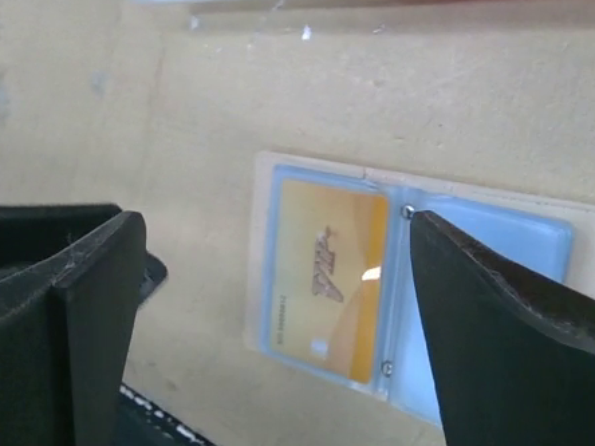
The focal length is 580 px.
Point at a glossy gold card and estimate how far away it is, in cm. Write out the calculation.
Position in the image: (333, 220)
Endpoints: (317, 367), (335, 188)
Size in the image = √((335 - 317)² + (367 - 188)²) = 180 px
Real size ≈ 8.8 cm
Distance = focal length · real size / size in the image = 580 · 8.8 / 180 = 28.4 cm
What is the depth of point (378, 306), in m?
0.258
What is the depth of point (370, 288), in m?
0.260
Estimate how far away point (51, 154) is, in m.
0.388
